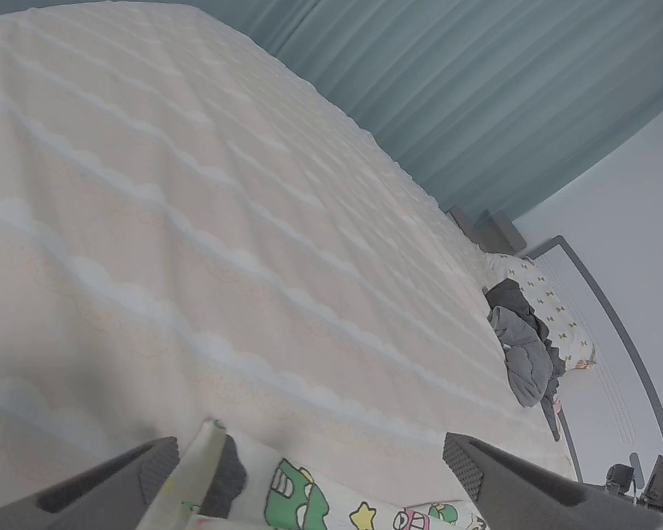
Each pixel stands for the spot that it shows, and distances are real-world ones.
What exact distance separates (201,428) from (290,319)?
0.346ft

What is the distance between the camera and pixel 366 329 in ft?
0.89

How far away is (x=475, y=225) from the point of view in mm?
1819

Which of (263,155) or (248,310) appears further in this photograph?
(263,155)

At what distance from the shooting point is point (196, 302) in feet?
0.53

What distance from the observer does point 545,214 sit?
157.7cm

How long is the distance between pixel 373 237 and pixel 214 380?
330mm

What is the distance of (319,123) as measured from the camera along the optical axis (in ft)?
2.11

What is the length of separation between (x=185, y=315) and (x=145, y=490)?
0.335 feet

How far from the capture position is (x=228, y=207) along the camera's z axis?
0.23 metres

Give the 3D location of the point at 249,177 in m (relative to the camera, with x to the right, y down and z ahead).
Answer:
(-0.083, -0.092, 0.285)

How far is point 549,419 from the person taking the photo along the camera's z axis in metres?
0.74

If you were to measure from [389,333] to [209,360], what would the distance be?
205 mm

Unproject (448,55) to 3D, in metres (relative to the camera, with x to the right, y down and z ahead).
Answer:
(0.515, -0.923, 1.062)

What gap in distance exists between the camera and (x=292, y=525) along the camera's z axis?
9.7 cm

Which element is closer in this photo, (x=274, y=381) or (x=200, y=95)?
(x=274, y=381)

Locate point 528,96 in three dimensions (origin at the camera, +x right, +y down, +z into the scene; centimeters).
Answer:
(98.5, -86.6, 116.8)

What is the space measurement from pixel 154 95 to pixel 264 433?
1.124 ft

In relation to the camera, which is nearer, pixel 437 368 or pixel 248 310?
pixel 248 310

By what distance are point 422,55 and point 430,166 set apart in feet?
1.83

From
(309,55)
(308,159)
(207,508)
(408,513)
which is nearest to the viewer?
(207,508)

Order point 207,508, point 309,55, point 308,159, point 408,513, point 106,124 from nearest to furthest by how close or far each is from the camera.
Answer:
1. point 207,508
2. point 408,513
3. point 106,124
4. point 308,159
5. point 309,55

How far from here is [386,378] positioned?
0.25 meters
